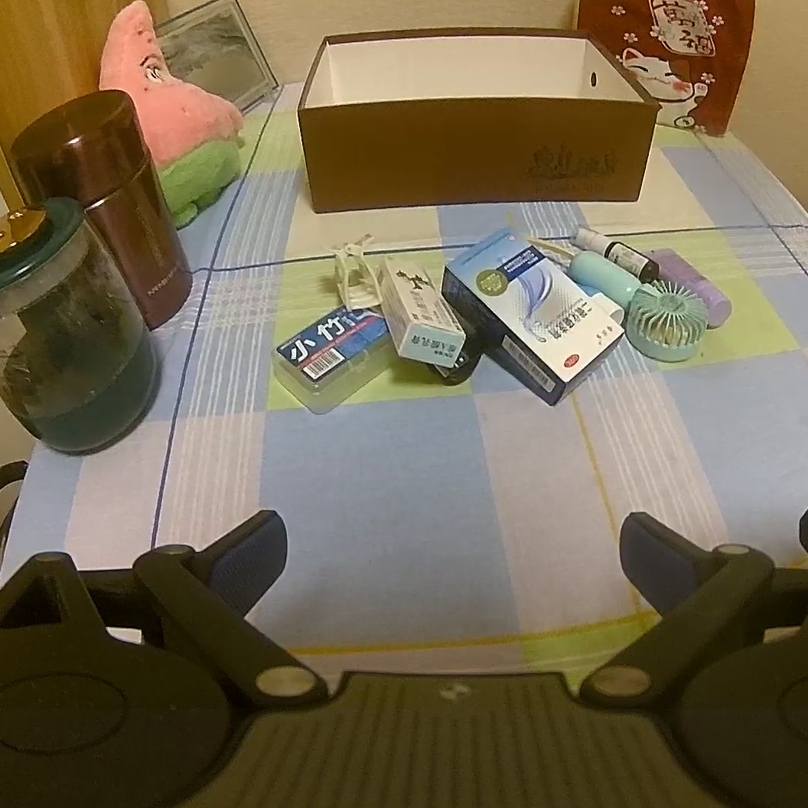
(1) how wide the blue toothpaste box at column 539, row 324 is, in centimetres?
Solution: 7.7 cm
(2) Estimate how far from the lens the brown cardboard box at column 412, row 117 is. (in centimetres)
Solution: 47.4 cm
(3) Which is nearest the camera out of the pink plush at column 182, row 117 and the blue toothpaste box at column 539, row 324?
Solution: the blue toothpaste box
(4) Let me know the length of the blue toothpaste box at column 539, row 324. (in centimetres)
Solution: 12.0 cm
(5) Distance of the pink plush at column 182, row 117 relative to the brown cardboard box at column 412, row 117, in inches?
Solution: 8.9 in
